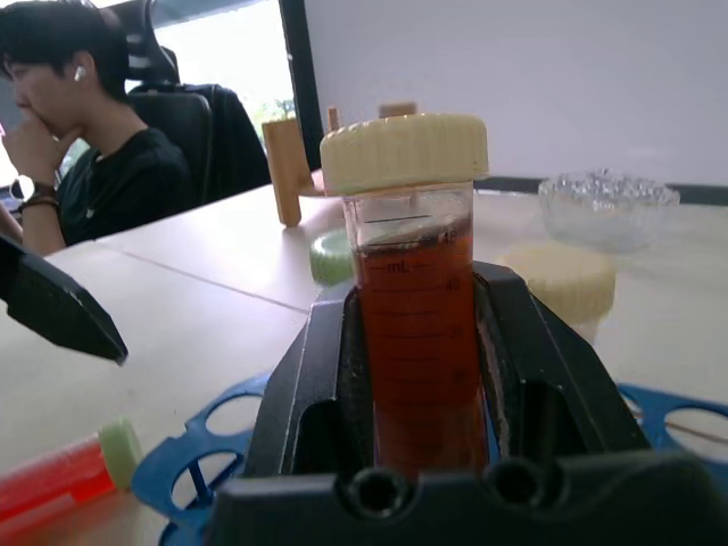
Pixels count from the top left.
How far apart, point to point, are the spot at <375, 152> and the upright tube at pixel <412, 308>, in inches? approx 1.1 in
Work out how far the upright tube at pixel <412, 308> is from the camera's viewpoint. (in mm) 83 mm.
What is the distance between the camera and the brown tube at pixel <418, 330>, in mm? Estimated at 84 mm.
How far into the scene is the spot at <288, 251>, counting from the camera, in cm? Somewhere near 50.7 cm.
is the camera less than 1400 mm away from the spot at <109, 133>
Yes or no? yes
